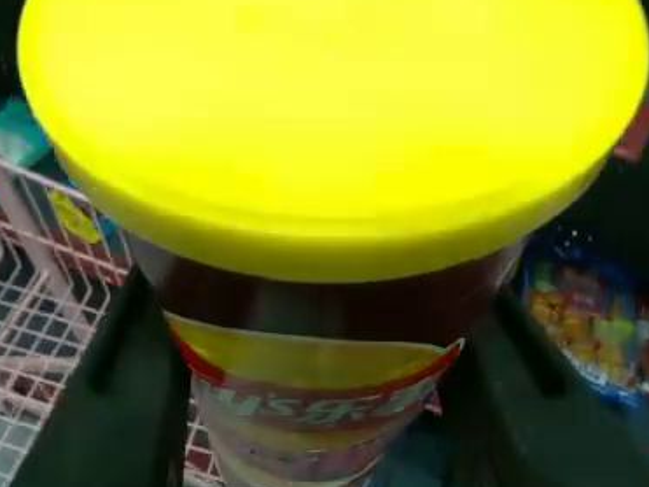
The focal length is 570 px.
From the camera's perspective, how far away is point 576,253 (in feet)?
2.884

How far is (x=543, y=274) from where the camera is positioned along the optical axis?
83.6 centimetres

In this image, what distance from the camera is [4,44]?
895mm

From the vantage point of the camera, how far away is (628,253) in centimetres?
88.0

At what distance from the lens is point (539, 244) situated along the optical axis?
87.4cm

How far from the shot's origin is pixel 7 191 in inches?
21.63

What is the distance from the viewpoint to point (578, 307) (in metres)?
0.807

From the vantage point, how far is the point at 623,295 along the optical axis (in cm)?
84.6

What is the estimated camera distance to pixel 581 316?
2.623 ft
